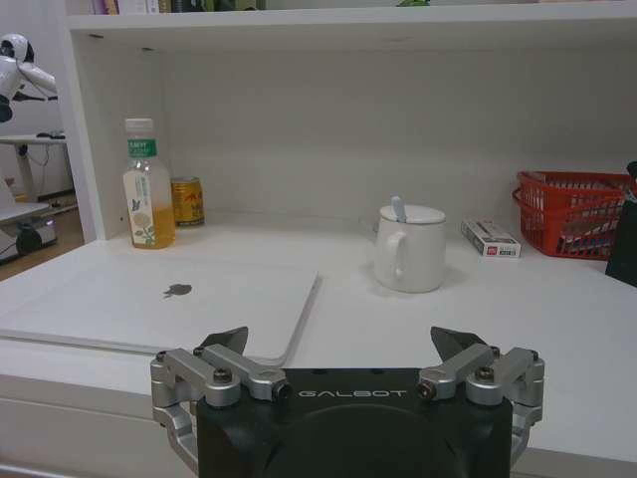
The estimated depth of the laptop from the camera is 43.4 cm.
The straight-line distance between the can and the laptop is 32.8 cm.
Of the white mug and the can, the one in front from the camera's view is the white mug.
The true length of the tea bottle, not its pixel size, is 20.0 cm.
